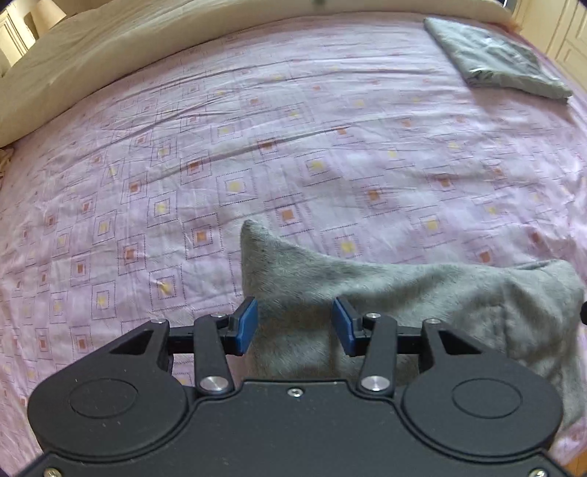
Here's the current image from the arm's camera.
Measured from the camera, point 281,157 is 11 in away.
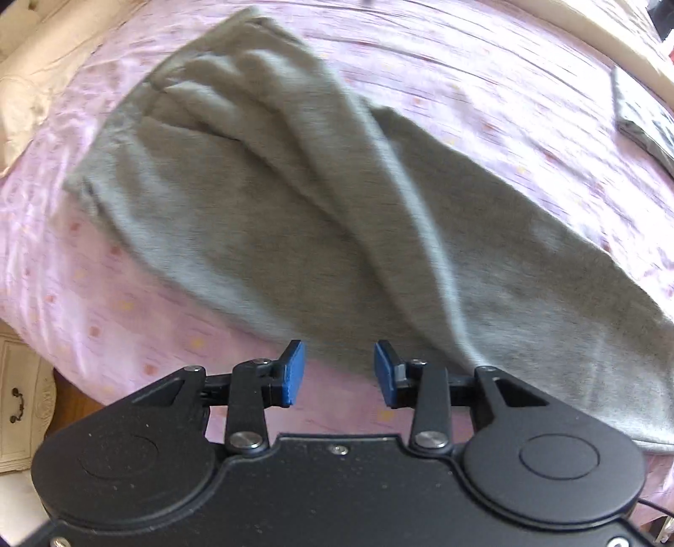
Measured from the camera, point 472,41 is 13 in away.
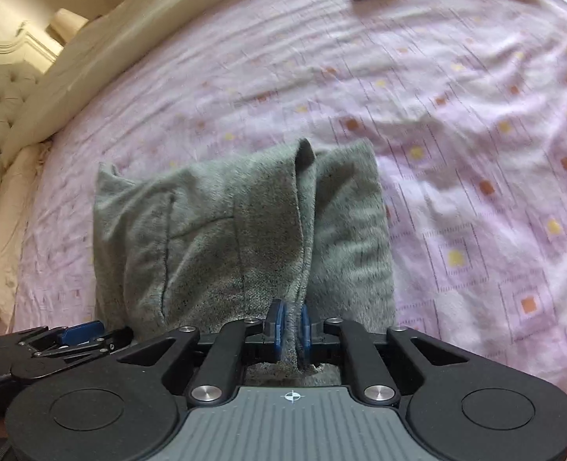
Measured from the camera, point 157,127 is 15 in away.
